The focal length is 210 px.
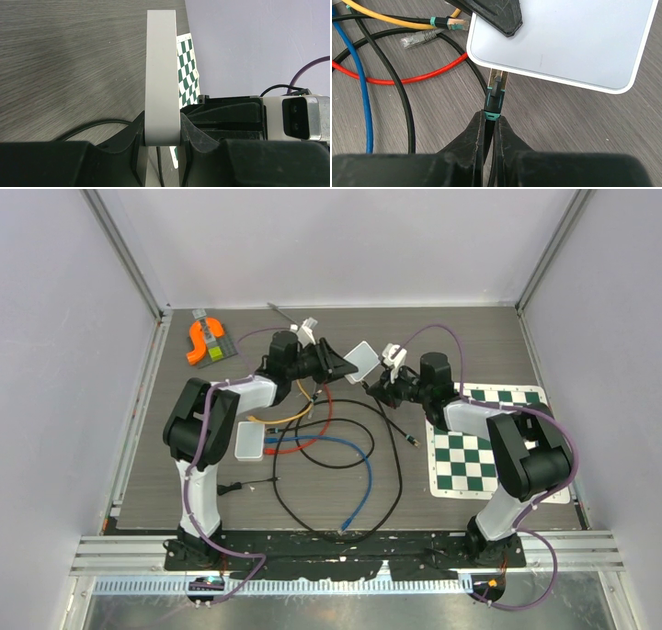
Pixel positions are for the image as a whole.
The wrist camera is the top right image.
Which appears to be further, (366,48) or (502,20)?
(366,48)

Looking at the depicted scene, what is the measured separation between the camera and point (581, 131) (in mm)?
232

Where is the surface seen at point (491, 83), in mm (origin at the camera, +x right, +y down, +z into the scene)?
(-3, -6, 135)

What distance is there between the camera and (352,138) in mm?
230

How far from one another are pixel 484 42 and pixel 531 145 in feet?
0.458

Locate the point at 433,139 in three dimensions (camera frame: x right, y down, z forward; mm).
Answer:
(-69, 50, 229)

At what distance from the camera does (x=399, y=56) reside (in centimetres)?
26.6

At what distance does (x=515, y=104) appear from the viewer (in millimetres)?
243

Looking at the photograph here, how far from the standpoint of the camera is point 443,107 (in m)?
0.242

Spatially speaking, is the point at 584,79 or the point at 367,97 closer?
the point at 584,79

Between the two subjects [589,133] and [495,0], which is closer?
[495,0]

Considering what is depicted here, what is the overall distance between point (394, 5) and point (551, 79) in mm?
267

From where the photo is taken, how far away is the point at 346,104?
24.3 cm

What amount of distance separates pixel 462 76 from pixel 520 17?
0.150 metres

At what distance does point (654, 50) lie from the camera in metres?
0.267

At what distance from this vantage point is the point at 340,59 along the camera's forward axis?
0.849 ft

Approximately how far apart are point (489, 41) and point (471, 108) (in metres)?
0.128

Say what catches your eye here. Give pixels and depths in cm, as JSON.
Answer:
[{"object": "switch", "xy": [576, 30], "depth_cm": 12.2}]
